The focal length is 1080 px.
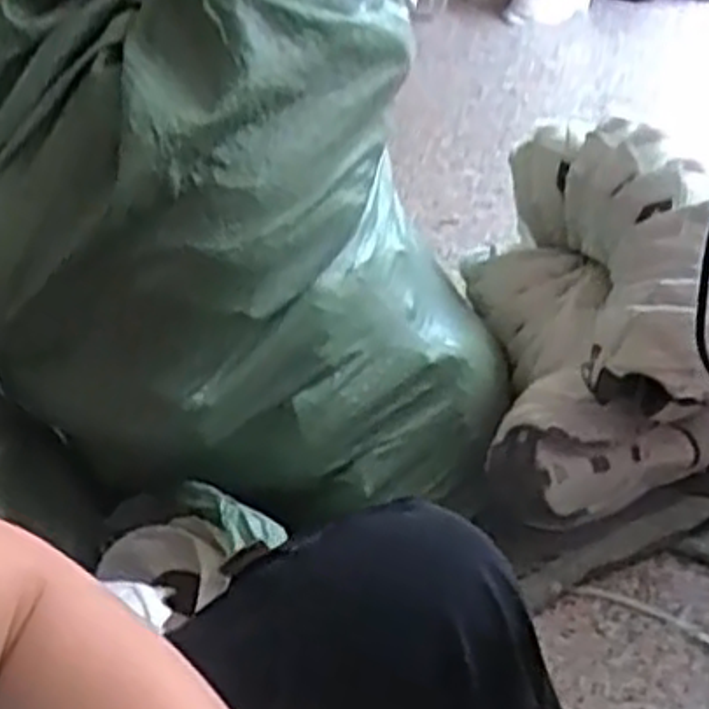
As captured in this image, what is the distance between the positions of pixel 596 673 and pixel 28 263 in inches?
24.29

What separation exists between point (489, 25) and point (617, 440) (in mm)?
1534

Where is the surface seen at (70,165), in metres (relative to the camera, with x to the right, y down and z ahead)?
(-0.234, -0.156, 0.890)

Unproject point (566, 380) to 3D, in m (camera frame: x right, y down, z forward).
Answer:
(0.214, 0.027, 1.097)

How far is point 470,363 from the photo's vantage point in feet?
3.505

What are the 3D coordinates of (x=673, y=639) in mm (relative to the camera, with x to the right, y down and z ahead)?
(295, 265, 1007)

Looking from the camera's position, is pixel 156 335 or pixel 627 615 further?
pixel 627 615

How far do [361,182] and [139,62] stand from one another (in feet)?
0.759

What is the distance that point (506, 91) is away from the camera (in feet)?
7.112

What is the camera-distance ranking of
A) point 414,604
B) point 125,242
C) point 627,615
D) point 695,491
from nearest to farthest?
point 414,604 < point 125,242 < point 627,615 < point 695,491

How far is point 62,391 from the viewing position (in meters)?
0.942

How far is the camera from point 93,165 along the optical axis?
34.45 inches

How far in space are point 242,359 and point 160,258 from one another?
0.113 metres

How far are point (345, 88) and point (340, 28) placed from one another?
0.050 m

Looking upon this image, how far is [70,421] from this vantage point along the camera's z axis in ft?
3.200

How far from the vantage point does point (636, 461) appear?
107.5 cm

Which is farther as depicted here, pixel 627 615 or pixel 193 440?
pixel 627 615

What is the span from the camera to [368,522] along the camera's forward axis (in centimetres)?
47.0

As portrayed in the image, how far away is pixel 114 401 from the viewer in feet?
3.048

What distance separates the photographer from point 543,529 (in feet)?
3.512

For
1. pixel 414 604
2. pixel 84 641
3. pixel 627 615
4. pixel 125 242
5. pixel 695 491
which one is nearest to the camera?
pixel 84 641

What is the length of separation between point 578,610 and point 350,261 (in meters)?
0.400

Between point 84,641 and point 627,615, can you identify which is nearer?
point 84,641
